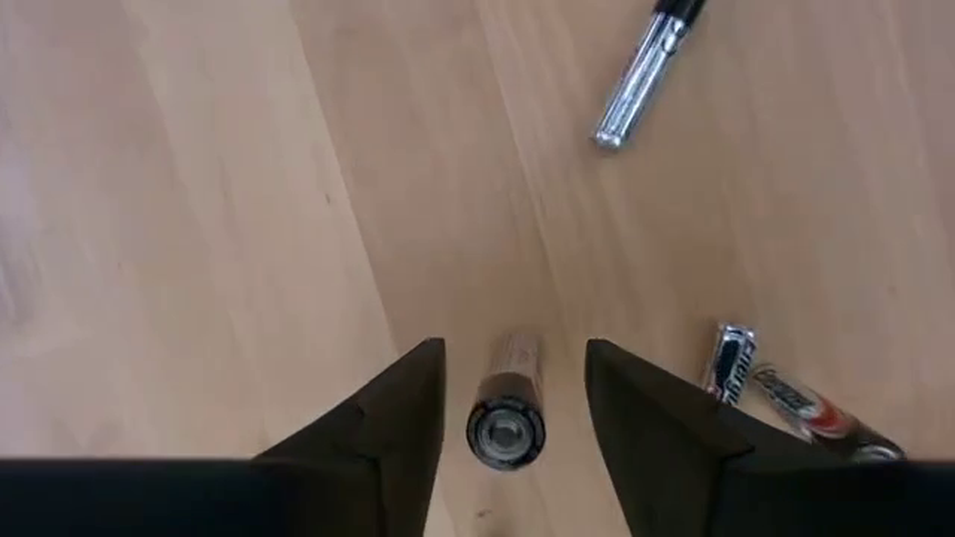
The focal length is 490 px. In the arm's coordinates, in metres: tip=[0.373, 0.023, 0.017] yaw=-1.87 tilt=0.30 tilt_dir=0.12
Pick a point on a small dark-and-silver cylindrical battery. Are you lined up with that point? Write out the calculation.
Small dark-and-silver cylindrical battery: pixel (508, 433)
Spot straight below the gripper: (526, 357)
Offset right in the image ≈ -0.002 m
Offset up in the image ≈ -0.006 m
Image right, in the arm's axes = (cos(yaw), sin(yaw)) = (cos(-1.87), sin(-1.87)) = (-0.295, -0.956)
Image up, in the arm's axes = (-sin(yaw), cos(yaw)) = (0.956, -0.295)
Move = offset right × image right + offset up × image up = -0.002 × (-0.295, -0.956) + (-0.006) × (0.956, -0.295) = (-0.005, 0.004) m
Goal = tip + move = (0.373, 0.023) + (-0.005, 0.004) = (0.368, 0.027) m
Length of the move = √((-0.005)² + 0.004²) = 0.006 m
Lined up (within 0.02 m)? 0.006 < 0.02, so yes
